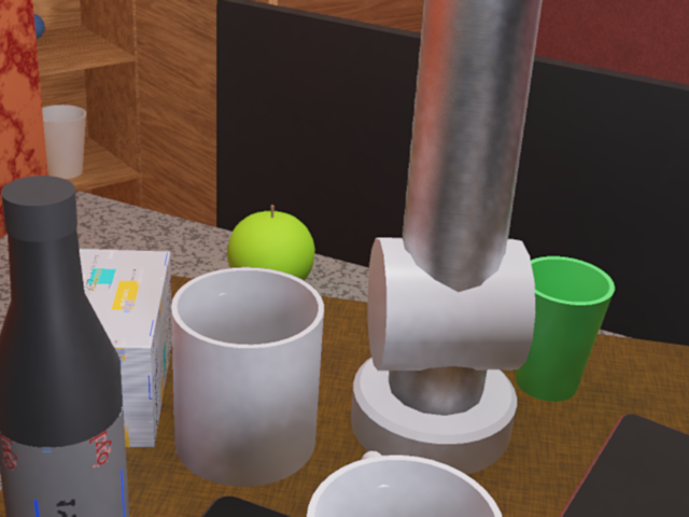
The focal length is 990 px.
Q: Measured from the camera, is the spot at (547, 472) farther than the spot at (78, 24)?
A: No.
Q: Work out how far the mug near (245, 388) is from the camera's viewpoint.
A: 57.3 centimeters.
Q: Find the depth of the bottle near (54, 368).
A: 44.5 centimeters.
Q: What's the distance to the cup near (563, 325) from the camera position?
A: 66.4 centimeters.
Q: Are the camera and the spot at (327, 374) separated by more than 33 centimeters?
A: Yes.
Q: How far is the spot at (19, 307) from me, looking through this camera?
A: 44.1 centimeters.
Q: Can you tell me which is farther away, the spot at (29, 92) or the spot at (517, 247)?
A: The spot at (29, 92).
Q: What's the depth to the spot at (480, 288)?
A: 58.5 centimeters.
